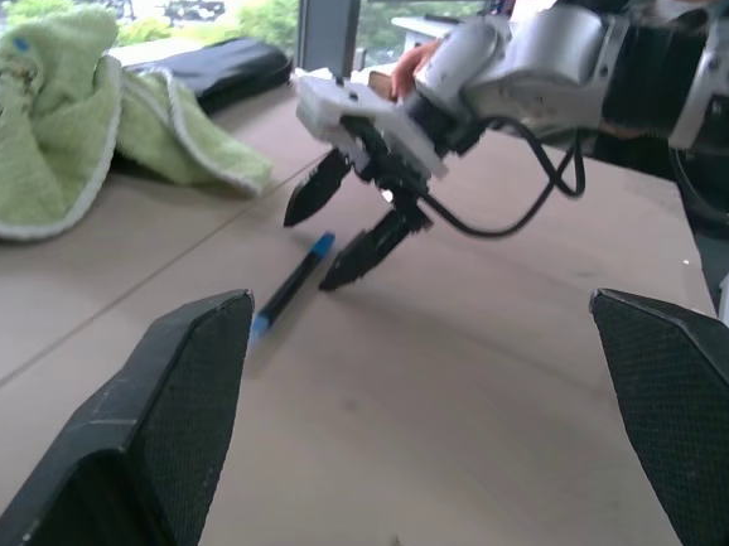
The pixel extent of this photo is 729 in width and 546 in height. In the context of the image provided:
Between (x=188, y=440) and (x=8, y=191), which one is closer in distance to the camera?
(x=188, y=440)

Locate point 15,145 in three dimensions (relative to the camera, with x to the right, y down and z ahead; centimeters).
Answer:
(-22.5, -8.3, 32.4)

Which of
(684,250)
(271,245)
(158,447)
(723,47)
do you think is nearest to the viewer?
(158,447)

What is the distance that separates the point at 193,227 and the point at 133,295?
83 mm

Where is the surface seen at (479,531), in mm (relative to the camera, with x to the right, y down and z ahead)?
(50, 111, 209)

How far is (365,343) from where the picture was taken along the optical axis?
0.30 m

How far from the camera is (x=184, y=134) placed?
40.0cm

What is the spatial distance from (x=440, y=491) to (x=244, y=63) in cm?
52.6

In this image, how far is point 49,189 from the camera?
0.33m

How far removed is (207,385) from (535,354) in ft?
0.88

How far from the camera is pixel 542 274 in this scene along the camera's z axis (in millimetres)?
383

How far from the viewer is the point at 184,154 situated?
1.351 feet

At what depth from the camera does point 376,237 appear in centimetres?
31.8

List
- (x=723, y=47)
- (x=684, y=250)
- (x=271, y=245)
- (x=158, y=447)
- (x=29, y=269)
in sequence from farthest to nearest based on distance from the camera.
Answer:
(x=684, y=250), (x=271, y=245), (x=29, y=269), (x=723, y=47), (x=158, y=447)

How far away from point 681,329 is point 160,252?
0.33m

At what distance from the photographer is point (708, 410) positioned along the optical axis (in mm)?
65

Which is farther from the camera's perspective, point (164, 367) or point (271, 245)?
point (271, 245)

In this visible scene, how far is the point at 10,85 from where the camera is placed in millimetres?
330

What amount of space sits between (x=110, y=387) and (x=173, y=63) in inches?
22.06

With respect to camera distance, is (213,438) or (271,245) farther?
(271,245)

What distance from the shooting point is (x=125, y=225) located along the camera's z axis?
0.36 meters

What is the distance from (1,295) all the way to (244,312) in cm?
26.3

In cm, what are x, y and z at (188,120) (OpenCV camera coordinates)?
(-14.7, -12.8, 42.0)
